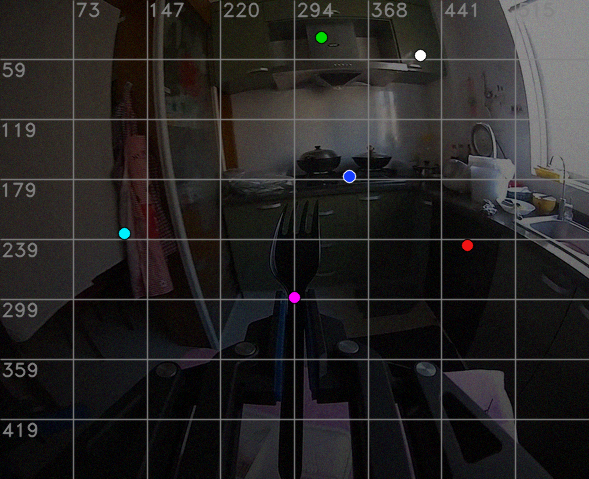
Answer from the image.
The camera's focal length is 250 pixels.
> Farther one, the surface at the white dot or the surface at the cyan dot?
Probably the surface at the white dot.
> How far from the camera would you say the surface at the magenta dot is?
The surface at the magenta dot sits about 118 millimeters away.
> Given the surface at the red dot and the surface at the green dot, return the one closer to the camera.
I'd say the surface at the red dot.
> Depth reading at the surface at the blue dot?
Roughly 1783 millimeters.
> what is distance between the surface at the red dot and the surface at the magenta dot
Just about 1141 millimeters.
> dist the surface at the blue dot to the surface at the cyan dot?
Around 1512 millimeters, point to point.
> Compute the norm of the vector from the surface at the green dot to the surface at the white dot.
Around 752 millimeters.
